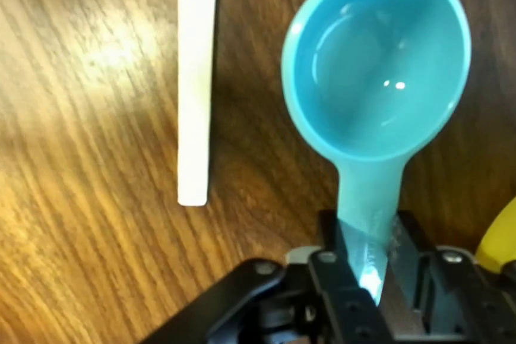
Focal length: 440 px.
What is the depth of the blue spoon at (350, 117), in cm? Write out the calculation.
Physical size ~ 5.2 cm
Opposite edges: (283, 90), (422, 146)
Size in the image = sqrt((422 - 283)**2 + (146 - 90)**2) = 150 px
Depth = focal length * physical size / size in the image = 440 * 5.2 / 150 = 15.3 cm
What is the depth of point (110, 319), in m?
0.180
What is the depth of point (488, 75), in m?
0.184
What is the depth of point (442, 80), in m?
0.150
